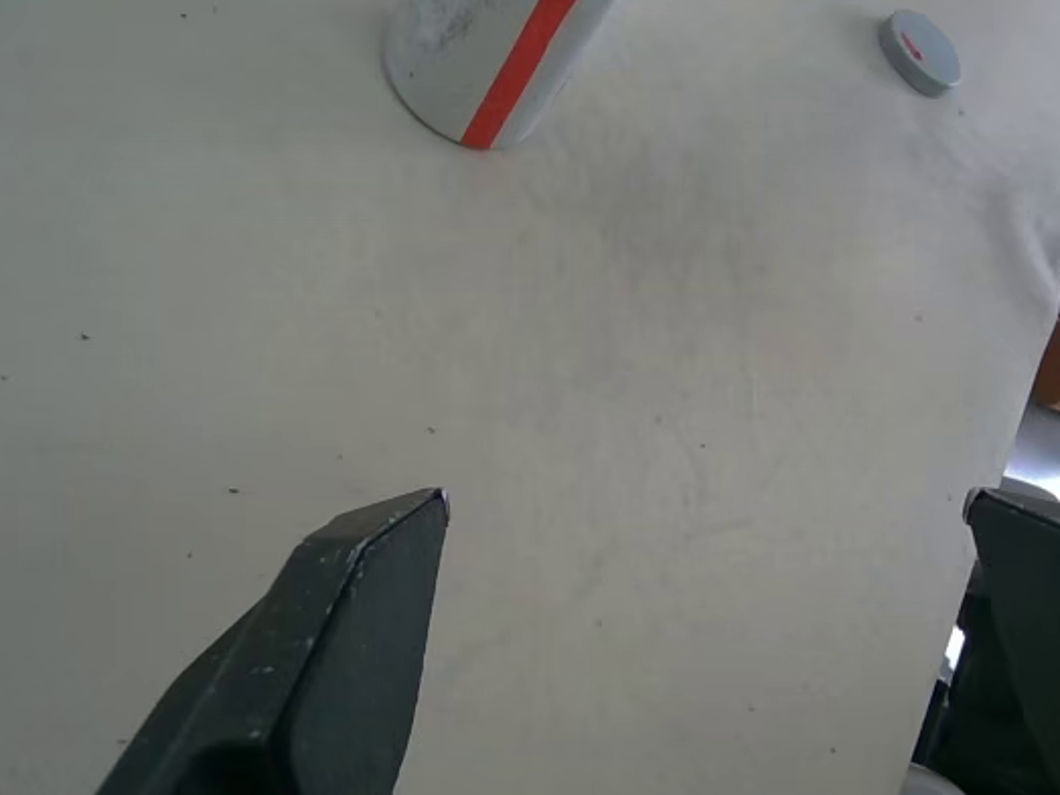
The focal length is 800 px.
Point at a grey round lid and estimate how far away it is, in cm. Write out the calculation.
Position in the image: (921, 51)
Edge pixels: (888, 20), (954, 86)
Size in the image = √((954 − 888)² + (86 − 20)²) = 93 px
True size ≈ 4.7 cm
Depth = focal length × true size ÷ size in the image = 800 × 4.7 ÷ 93 = 40.4 cm
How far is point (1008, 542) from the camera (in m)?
0.095
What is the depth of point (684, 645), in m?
0.220
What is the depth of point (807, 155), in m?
0.327
